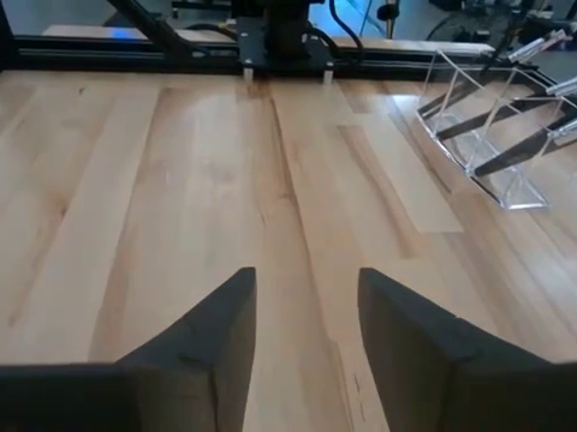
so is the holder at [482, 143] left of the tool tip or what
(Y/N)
N
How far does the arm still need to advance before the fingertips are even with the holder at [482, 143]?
28.7 centimetres ahead.
